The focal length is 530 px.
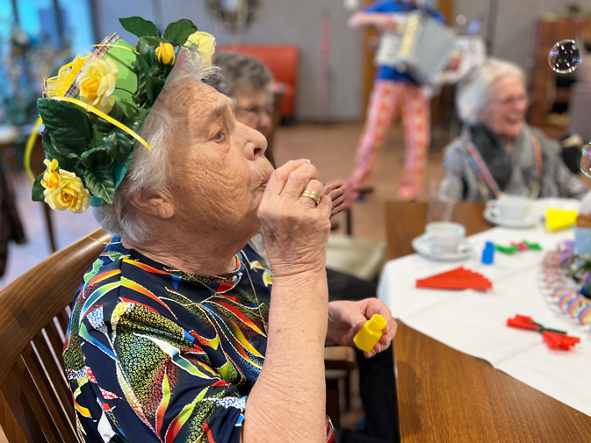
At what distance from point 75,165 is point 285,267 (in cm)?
35

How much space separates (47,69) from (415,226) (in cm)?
440

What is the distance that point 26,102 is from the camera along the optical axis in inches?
204

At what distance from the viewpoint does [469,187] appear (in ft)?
7.60

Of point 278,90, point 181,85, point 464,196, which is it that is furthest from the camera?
point 278,90

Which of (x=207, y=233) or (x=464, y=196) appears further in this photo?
(x=464, y=196)

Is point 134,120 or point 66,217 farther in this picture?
point 66,217

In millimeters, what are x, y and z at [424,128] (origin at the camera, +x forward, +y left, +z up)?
(3887, -954, 688)

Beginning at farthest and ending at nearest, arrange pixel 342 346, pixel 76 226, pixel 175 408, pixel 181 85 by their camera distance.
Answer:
1. pixel 76 226
2. pixel 342 346
3. pixel 181 85
4. pixel 175 408

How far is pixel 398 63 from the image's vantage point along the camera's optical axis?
3.57 meters

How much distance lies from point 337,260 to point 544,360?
1.10 metres

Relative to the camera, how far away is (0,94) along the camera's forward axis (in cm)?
525

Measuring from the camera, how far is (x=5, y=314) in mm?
850

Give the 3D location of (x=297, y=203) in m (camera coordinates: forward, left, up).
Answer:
(0.77, 0.00, 0.03)

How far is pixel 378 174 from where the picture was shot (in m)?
5.34

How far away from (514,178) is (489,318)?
1342mm

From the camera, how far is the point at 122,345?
0.75 metres

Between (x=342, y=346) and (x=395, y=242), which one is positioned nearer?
(x=342, y=346)

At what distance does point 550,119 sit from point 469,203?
5.79 m

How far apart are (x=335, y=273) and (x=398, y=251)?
281mm

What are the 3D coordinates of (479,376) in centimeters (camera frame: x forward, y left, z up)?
(95, -33, -28)

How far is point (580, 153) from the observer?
2220mm

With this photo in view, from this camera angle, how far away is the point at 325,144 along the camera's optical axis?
6.59 metres
